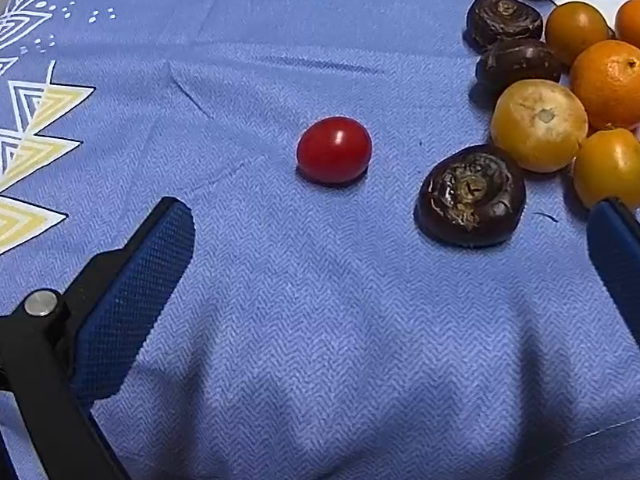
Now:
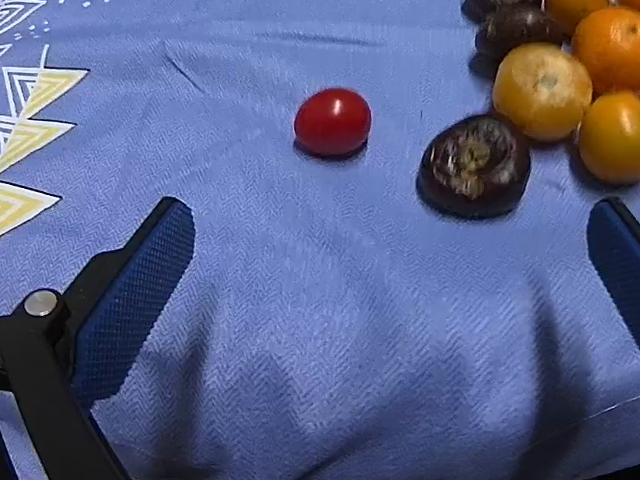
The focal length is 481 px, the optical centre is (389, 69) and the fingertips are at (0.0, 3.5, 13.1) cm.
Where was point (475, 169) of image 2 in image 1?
[472, 201]
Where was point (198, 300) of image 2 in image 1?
[201, 320]
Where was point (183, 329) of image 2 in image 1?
[187, 349]
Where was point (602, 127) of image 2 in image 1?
[597, 161]
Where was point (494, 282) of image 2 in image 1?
[486, 312]
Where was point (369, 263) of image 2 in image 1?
[367, 291]
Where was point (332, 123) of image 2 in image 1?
[333, 152]
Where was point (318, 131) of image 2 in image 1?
[319, 159]
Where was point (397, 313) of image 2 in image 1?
[393, 339]
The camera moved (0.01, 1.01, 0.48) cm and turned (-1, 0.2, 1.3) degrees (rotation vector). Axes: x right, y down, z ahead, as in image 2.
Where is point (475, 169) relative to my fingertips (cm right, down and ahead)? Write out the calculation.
In image 1: (472, 201)
Lens distortion: too large to triangulate
Depth ~ 17.7 cm
Right of the camera = (x - centre x) * depth / focal length = (475 - 389) * 17.7 / 481 = 3.2 cm
Down from the camera = (y - centre y) * depth / focal length = (169 - 69) * 17.7 / 481 = 3.7 cm
Offset = (right, down, depth) - fingertips = (3.2, 3.7, 17.7) - (0.0, 3.5, 13.1) = (3.2, 0.2, 4.6) cm
Is that point where the fingertips would close? no
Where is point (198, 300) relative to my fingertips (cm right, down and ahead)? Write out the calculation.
In image 1: (201, 320)
Lens distortion: too large to triangulate
Depth ~ 14.7 cm
Right of the camera ~ -6.8 cm
Down from the camera ~ 8.2 cm
Offset = (right, down, depth) - fingertips = (-6.8, 8.2, 14.7) - (0.0, 3.5, 13.1) = (-6.8, 4.7, 1.6) cm
Is that point where the fingertips would close? no
